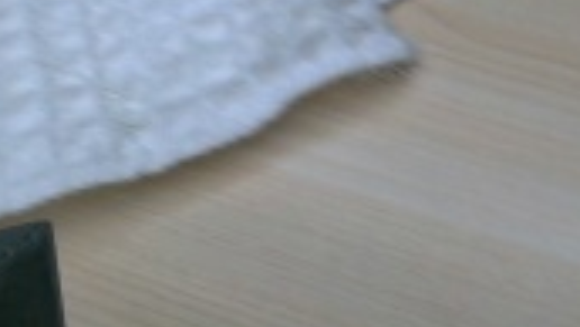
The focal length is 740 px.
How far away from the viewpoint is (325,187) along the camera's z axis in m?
0.15

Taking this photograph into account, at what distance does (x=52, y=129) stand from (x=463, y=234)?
99 mm

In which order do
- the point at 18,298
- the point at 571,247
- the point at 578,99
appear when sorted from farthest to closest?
the point at 578,99, the point at 571,247, the point at 18,298

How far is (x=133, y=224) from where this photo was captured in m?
0.16

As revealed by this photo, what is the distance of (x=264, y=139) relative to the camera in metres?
0.17

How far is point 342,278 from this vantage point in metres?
0.14

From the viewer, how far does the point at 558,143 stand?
0.500 feet

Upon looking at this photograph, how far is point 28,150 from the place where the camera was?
6.89 inches

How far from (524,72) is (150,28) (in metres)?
0.09

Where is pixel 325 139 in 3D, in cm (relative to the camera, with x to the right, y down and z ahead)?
(0.8, -0.5, 16.1)

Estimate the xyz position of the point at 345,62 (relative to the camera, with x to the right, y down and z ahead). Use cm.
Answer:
(1.3, -2.3, 16.9)

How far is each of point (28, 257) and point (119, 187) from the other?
0.290 ft

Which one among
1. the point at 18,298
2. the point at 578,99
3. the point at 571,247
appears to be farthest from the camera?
the point at 578,99

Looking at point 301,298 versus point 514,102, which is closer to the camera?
point 301,298

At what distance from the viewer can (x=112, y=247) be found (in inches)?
6.16

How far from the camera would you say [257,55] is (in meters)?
0.17

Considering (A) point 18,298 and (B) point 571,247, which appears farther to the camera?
(B) point 571,247

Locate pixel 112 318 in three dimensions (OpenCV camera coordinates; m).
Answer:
(-0.034, 0.031, 0.146)

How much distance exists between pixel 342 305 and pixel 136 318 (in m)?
0.04

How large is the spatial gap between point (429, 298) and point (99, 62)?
4.05 inches

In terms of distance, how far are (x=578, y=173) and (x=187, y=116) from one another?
0.09 metres

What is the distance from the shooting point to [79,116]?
0.584 feet
